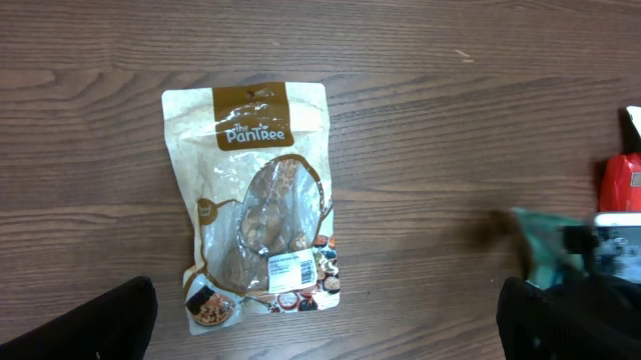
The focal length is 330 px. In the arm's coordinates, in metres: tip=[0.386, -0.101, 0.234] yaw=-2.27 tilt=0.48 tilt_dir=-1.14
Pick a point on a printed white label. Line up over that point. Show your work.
Printed white label: pixel (292, 266)
Spot straight below the gripper: (271, 210)
Offset right in the picture ≈ 0.020 m
Offset up in the picture ≈ -0.055 m
Picture right, in the arm's axes = (cos(yaw), sin(yaw)) = (cos(-2.27), sin(-2.27)) = (-0.644, -0.765)
Picture up, in the arm's axes = (-sin(yaw), cos(yaw)) = (0.765, -0.644)
Move = offset right × picture right + offset up × picture up = 0.020 × (-0.644, -0.765) + (-0.055) × (0.765, -0.644) = (-0.055, 0.020) m
Goal = tip + move = (0.386, -0.101) + (-0.055, 0.020) = (0.331, -0.081) m
Length of the move = √((-0.055)² + 0.020²) = 0.059 m
Lined up before the move (within 0.02 m)? 0.059 ≥ 0.02, so no
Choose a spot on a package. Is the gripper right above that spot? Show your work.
Package: pixel (247, 131)
Spot straight below the gripper: (271, 210)
Offset right in the picture ≈ -0.022 m
Offset up in the picture ≈ 0.073 m
Picture right, in the arm's axes = (cos(yaw), sin(yaw)) = (cos(-2.27), sin(-2.27)) = (-0.644, -0.765)
Picture up, in the arm's axes = (-sin(yaw), cos(yaw)) = (0.765, -0.644)
Move = offset right × picture right + offset up × picture up = -0.022 × (-0.644, -0.765) + 0.073 × (0.765, -0.644) = (0.070, -0.030) m
Goal = tip + move = (0.386, -0.101) + (0.070, -0.030) = (0.456, -0.131) m
Length of the move = √(0.070² + (-0.030)²) = 0.076 m
Lined up (within 0.02 m)? 0.076 ≥ 0.02, so no
